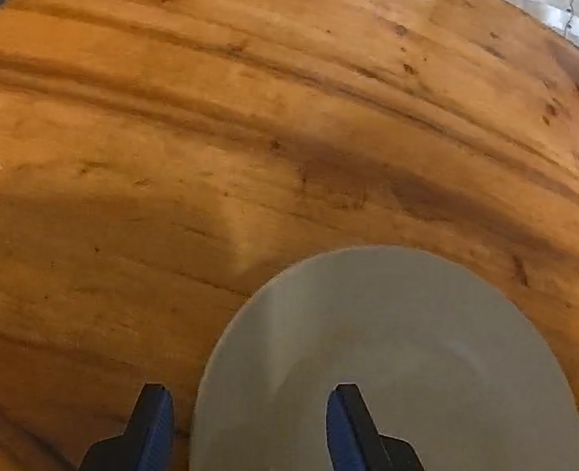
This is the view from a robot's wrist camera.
[request] I'd like to know which is nearer the camera: the spot at (181, 387) or the spot at (506, 39).
[reply] the spot at (181, 387)
[request] is the spot at (284, 439) nearer to camera compared to the spot at (164, 272)
Write 1 for yes and 0 for no.
[reply] 1
[request] Is the spot at (570, 6) further away from the camera than the spot at (130, 22)? Write 1 for yes and 0 for no.
[reply] 1
[request] How far is the spot at (570, 6) away from the spot at (130, 22)?
[reply] 26.3 inches
[request] Could you work out the distance between the spot at (284, 439) and the spot at (291, 119)?
[reply] 6.8 inches
[request] Distance of the spot at (164, 272) relative to the spot at (181, 387)?
[reply] 1.8 inches
[request] how far away is the spot at (291, 119) from the camera in this shot
[reply] 10.2 inches
